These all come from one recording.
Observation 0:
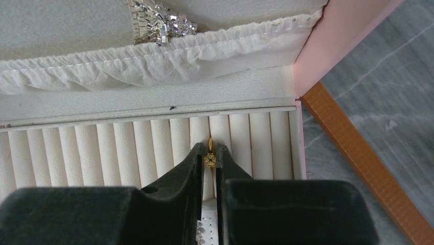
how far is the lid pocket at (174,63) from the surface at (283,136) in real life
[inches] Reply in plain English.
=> The distance is about 3.3 inches.
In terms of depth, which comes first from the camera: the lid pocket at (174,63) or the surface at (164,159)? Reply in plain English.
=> The lid pocket at (174,63) sits closer.
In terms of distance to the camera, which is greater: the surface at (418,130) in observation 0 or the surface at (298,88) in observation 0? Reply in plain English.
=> The surface at (418,130) in observation 0 sits farther back.
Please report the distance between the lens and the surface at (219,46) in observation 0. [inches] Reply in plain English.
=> The depth is 3.5 inches.
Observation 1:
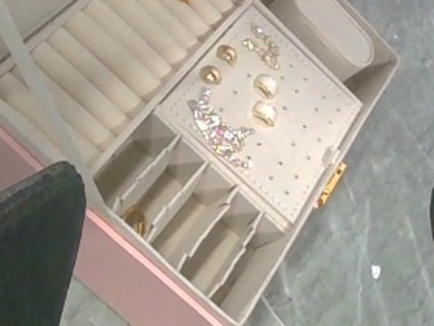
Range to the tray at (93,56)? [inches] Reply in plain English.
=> 13.8 inches or so.
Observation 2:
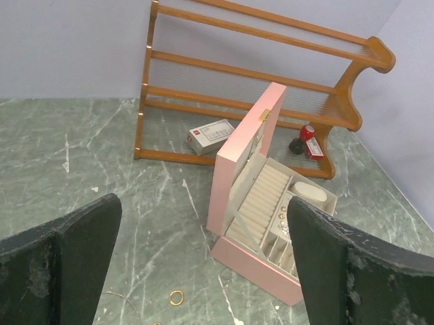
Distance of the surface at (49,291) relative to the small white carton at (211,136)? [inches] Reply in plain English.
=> Looks like 23.3 inches.
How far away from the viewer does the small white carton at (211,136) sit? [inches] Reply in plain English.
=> It's roughly 26.3 inches from the lens.
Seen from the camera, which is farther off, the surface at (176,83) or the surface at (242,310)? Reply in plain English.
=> It would be the surface at (176,83).
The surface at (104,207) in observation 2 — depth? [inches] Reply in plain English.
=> Its depth is about 4.9 inches.
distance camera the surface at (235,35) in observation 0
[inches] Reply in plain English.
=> The depth is 3.3 inches.
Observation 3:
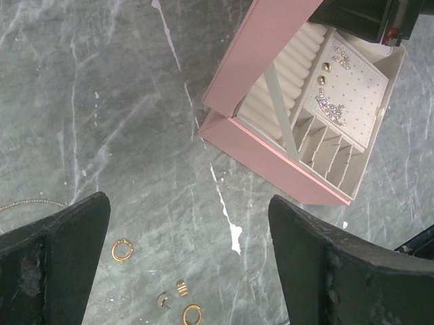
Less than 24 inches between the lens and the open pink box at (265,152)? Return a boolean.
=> True
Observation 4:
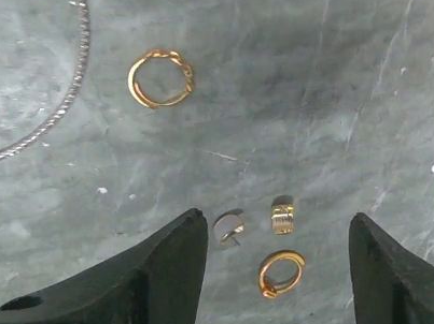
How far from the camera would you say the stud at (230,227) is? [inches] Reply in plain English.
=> Approximately 7.8 inches.
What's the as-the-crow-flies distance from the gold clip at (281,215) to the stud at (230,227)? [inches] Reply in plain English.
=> Somewhere around 0.9 inches.
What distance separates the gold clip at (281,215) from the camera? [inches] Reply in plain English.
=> It's 7.8 inches away.
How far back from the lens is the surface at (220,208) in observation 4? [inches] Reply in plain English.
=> Maybe 7.7 inches.
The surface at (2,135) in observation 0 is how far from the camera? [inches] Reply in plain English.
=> The depth is 6.3 inches.
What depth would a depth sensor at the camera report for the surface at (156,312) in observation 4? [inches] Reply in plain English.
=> 3.9 inches or so.
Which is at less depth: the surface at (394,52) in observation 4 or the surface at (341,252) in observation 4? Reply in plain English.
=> It looks like the surface at (394,52) in observation 4 is nearer.
